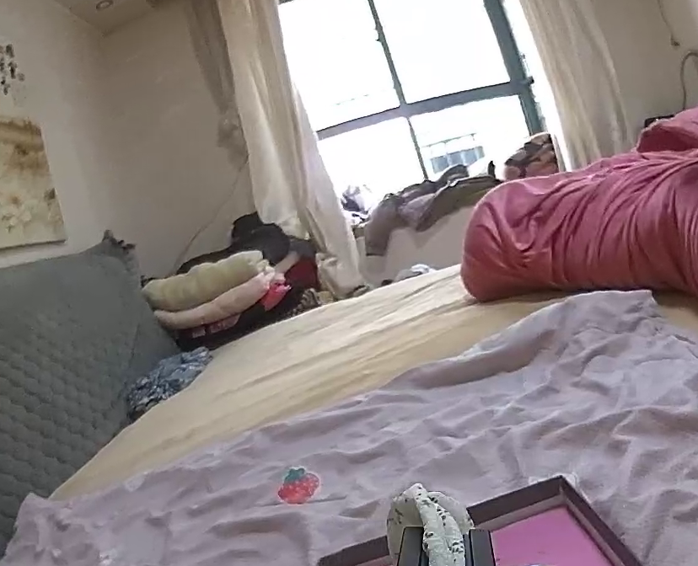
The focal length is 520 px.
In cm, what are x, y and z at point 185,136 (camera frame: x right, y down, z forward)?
(-101.5, -92.8, 302.1)

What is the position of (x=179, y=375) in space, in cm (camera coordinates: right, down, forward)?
(-55.8, 27.4, 162.4)

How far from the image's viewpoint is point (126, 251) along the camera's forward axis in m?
2.089

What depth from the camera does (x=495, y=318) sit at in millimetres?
1058

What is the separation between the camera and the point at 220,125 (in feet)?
9.941

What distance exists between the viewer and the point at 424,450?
583 millimetres

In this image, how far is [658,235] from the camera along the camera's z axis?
0.776 metres

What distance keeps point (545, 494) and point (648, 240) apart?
606mm

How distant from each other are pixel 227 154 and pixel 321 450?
2664mm

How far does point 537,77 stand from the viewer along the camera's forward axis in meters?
3.114

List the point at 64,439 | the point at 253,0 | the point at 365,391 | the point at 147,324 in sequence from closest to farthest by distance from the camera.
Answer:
1. the point at 365,391
2. the point at 64,439
3. the point at 147,324
4. the point at 253,0

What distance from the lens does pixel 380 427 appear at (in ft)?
2.294

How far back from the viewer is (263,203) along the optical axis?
9.726ft

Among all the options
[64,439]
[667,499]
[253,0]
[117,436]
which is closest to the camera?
[667,499]

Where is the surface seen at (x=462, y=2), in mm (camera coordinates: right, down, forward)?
(749, -2275, 3633)

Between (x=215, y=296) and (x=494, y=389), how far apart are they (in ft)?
5.267

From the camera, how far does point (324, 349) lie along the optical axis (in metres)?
1.336

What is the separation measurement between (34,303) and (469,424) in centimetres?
131.5

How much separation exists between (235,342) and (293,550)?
1522mm

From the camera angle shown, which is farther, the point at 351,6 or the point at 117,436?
the point at 351,6

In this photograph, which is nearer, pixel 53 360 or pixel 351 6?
pixel 53 360

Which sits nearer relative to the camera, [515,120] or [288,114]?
[288,114]

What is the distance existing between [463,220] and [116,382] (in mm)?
2234
